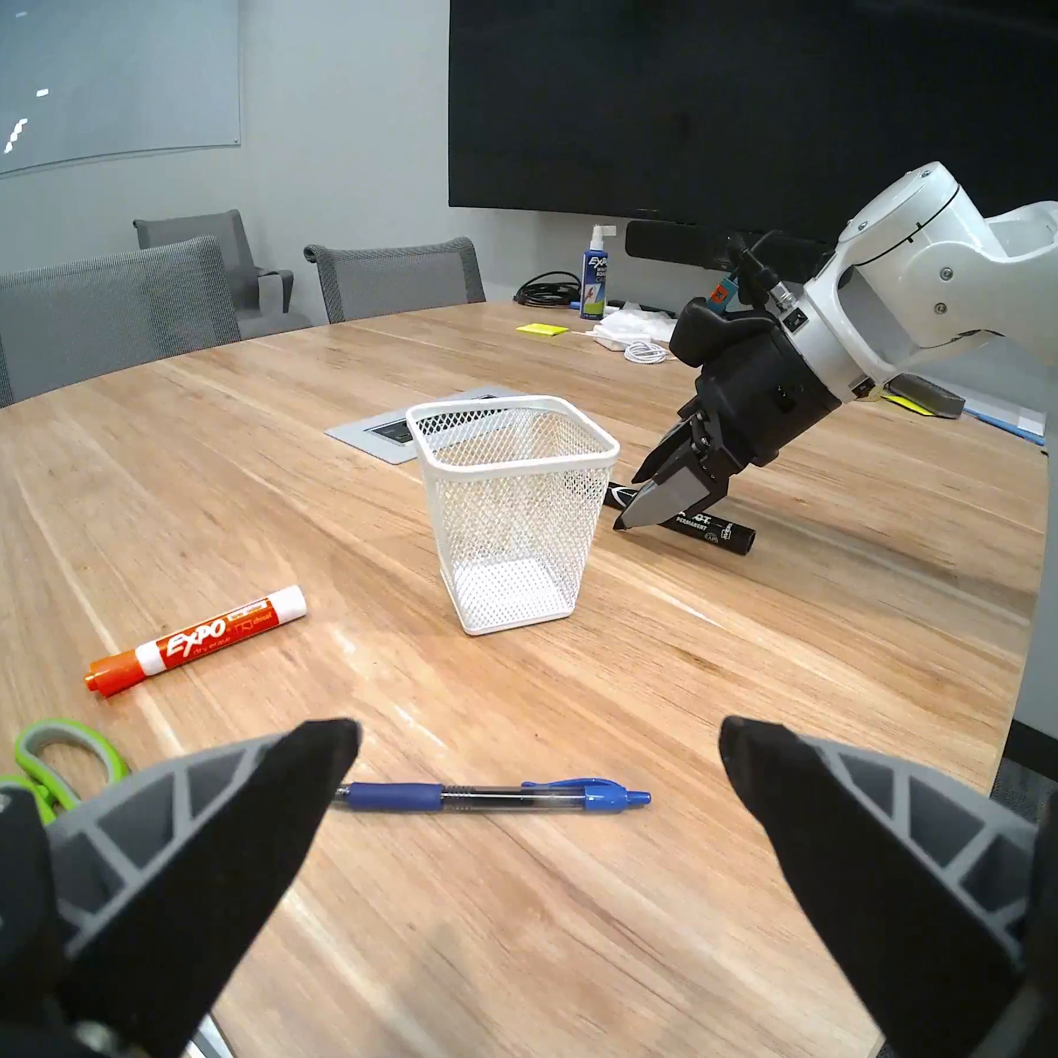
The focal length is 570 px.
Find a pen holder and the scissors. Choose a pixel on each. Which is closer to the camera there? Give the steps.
Pen holder: pixel (514, 473), depth ≈ 26.1 cm
Scissors: pixel (207, 1048), depth ≈ 14.9 cm
Comparison: 14.9 < 26.1
Closer: scissors
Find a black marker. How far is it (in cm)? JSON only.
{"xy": [743, 541], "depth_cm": 41.3}
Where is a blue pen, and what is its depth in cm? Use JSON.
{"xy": [592, 795], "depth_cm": 23.4}
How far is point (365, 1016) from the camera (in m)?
0.168
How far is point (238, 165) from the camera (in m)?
2.079
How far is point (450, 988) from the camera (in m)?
0.178
